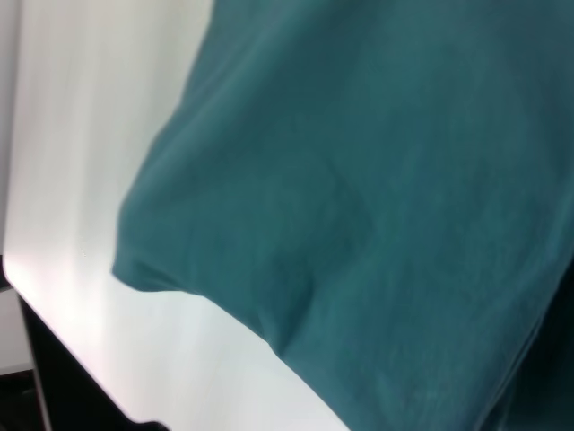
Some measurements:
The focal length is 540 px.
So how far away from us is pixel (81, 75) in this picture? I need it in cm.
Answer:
53.6 cm
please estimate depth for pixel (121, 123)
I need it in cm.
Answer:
46.9 cm
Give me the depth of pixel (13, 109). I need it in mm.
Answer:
715 mm
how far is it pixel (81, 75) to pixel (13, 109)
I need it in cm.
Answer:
23.7 cm
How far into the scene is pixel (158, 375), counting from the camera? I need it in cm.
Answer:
41.5 cm
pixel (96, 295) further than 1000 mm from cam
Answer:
no
